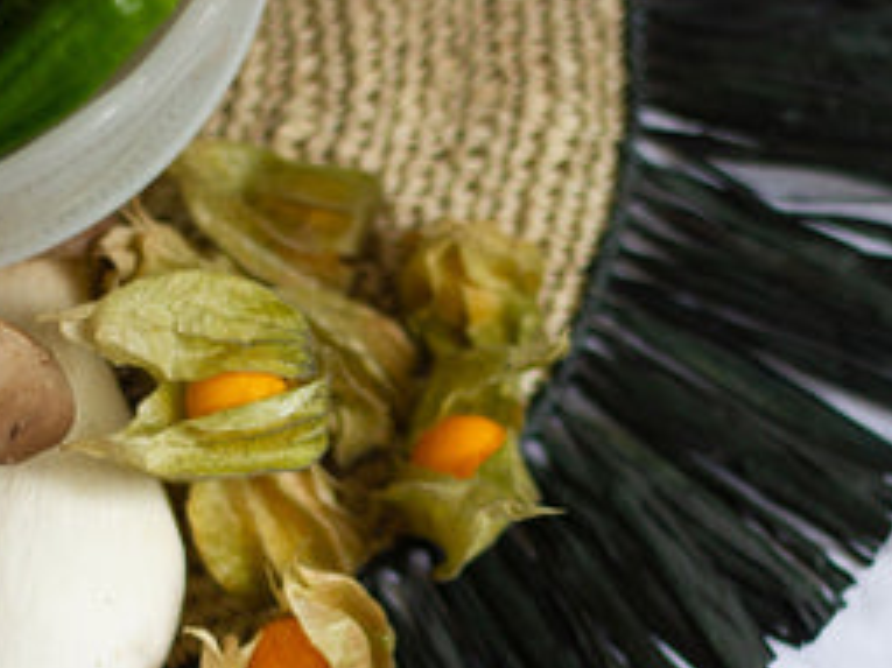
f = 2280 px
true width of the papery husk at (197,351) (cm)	3.7
